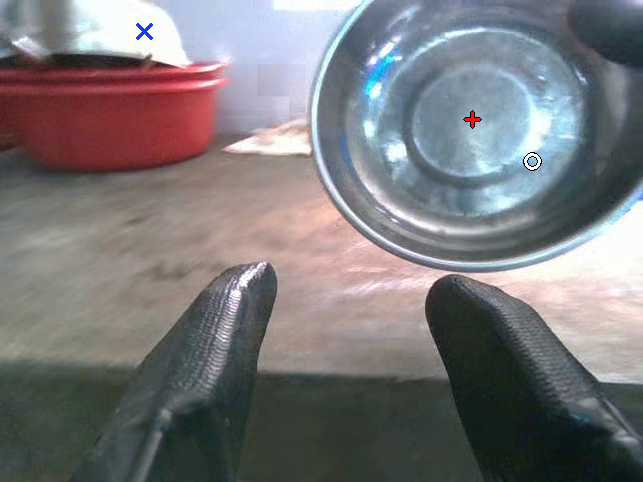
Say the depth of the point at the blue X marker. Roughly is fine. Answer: 44 centimetres
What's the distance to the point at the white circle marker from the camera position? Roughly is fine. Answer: 17 centimetres
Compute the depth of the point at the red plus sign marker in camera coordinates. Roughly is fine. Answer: 17 centimetres
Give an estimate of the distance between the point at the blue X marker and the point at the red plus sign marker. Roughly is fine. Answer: 41 centimetres
